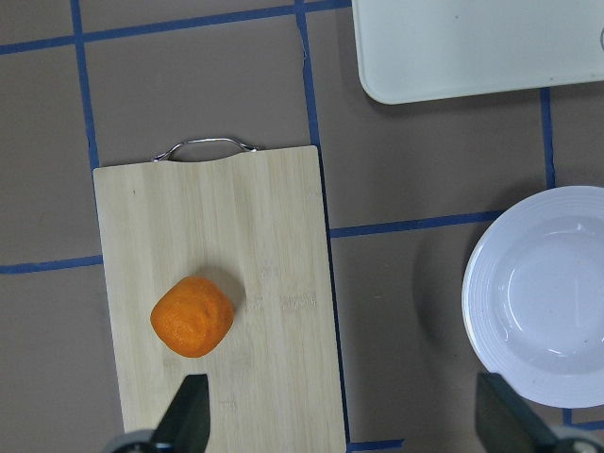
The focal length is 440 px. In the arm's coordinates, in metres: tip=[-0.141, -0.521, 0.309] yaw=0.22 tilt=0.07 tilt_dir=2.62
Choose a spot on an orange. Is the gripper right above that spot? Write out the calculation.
Orange: at (192, 316)
Going straight down, the gripper lands at: (331, 264)
Offset right in the image ~ -0.131 m
Offset up in the image ~ -0.039 m
Image right, in the arm's axes = (cos(yaw), sin(yaw)) = (cos(0.22), sin(0.22)) = (0.976, 0.218)
Image up, in the arm's axes = (-sin(yaw), cos(yaw)) = (-0.218, 0.976)
Move = offset right * image right + offset up * image up = -0.131 * (0.976, 0.218) + (-0.039) * (-0.218, 0.976) = (-0.119, -0.067) m
Goal = tip + move = (-0.141, -0.521) + (-0.119, -0.067) = (-0.260, -0.588) m
Length of the move = sqrt((-0.119)**2 + (-0.067)**2) = 0.137 m
Lined up (within 0.02 m)? 0.137 >= 0.02, so no
